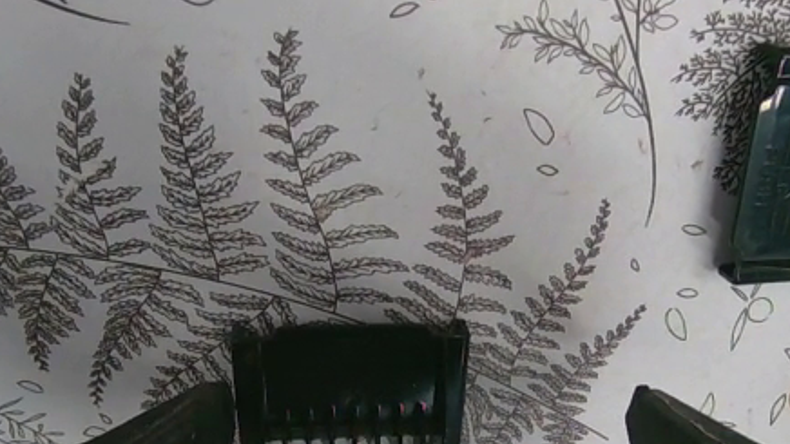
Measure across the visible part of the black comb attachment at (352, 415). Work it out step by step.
Real size ≈ 4.9 cm
Edges: (237, 422), (462, 410)
Size in pixels = √((462 − 237)² + (422 − 410)²) = 225 px
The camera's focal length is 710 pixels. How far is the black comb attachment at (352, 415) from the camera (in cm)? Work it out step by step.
Depth = focal length × real size ÷ size in pixels = 710 × 4.9 ÷ 225 = 15.5 cm
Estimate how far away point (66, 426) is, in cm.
15.6
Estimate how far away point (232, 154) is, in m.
0.134
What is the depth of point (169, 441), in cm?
11.5
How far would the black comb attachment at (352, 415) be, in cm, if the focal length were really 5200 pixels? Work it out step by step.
Depth = focal length × real size ÷ size in pixels = 5200 × 4.9 ÷ 225 = 113.2 cm
